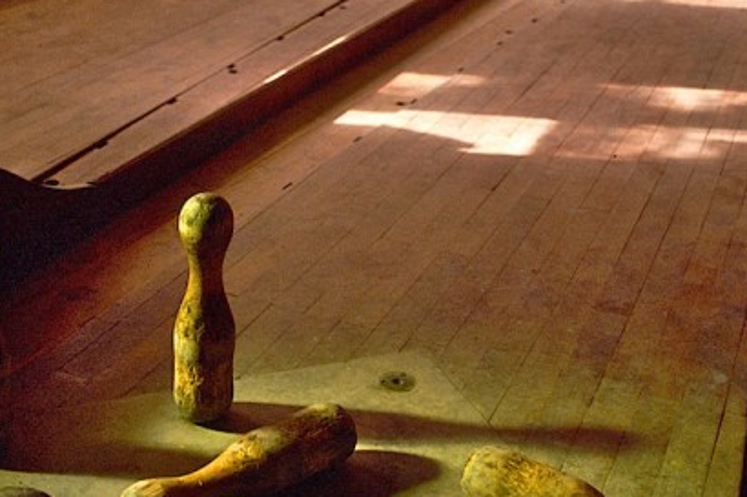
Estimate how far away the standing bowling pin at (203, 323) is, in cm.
156.0
